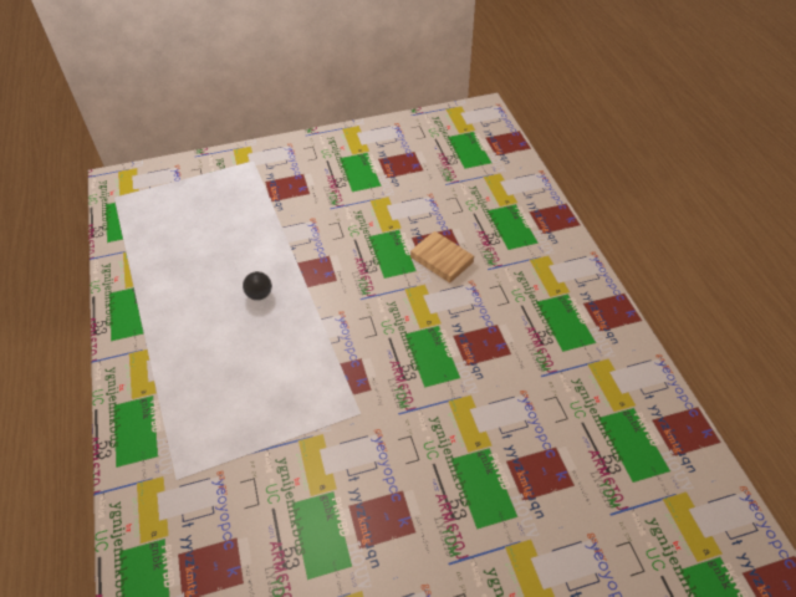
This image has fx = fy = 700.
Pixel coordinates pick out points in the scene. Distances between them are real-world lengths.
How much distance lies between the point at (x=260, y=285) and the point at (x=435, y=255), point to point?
247 millimetres.
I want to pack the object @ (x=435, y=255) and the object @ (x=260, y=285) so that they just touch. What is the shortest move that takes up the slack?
200 millimetres.
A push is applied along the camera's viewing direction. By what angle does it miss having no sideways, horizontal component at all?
39°.
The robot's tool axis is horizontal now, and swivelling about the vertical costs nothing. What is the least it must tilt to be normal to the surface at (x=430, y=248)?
90°.
